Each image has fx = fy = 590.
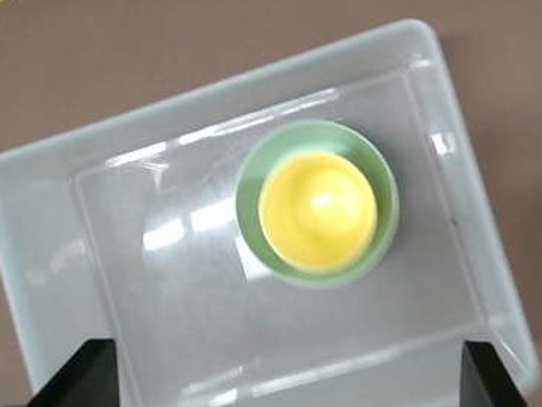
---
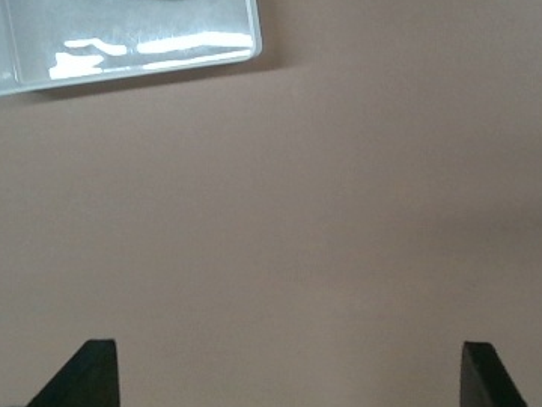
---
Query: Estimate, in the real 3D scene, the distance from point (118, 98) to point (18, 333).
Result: roughly 32.7 centimeters
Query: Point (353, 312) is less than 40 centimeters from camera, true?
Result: no
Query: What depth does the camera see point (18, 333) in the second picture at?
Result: roughly 78.2 centimeters
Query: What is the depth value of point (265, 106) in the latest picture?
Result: roughly 67.9 centimeters
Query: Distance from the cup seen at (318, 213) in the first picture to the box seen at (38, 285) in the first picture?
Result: roughly 21.9 centimeters
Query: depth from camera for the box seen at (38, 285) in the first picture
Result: roughly 45.6 centimeters
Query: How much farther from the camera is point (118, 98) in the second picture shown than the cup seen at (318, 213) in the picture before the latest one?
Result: 30.8 centimeters
